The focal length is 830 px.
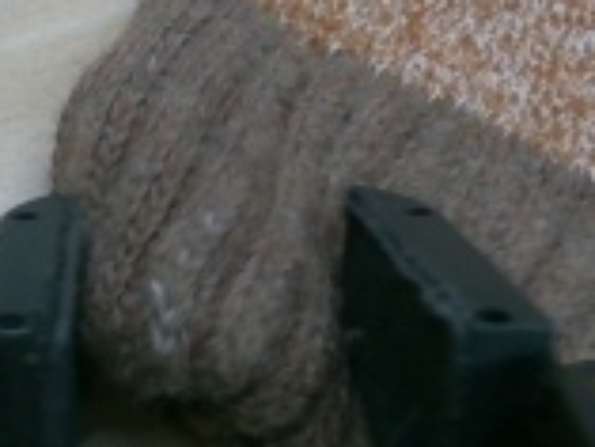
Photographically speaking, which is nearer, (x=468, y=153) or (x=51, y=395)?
(x=51, y=395)

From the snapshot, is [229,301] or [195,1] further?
[195,1]

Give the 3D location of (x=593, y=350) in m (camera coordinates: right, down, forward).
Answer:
(0.034, 0.015, 0.106)

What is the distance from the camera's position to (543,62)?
0.133m

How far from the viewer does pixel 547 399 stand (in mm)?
73

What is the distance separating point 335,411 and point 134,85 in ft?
0.150

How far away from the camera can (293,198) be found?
0.327 ft

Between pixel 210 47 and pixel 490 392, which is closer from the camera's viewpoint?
pixel 490 392

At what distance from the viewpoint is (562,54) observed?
0.441 feet

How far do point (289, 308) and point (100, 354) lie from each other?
21 millimetres

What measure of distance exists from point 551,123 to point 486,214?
22 millimetres

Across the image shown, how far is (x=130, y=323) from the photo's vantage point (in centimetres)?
8.4

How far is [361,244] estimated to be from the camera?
89 millimetres

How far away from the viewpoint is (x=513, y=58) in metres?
0.132

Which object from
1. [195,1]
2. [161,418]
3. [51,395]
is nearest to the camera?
[51,395]

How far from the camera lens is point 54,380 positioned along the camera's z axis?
0.069 metres

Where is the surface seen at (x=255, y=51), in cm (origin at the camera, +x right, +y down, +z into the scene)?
(-0.6, -2.4, 11.5)

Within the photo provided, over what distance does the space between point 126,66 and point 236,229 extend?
27mm

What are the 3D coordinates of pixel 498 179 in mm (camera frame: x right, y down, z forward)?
(27, -6, 118)

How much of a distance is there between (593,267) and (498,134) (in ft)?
0.076

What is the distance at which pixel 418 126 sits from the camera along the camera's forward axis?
120mm

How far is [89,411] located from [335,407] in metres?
0.027

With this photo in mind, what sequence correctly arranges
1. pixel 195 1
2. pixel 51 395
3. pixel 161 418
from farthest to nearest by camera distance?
pixel 195 1 > pixel 161 418 > pixel 51 395
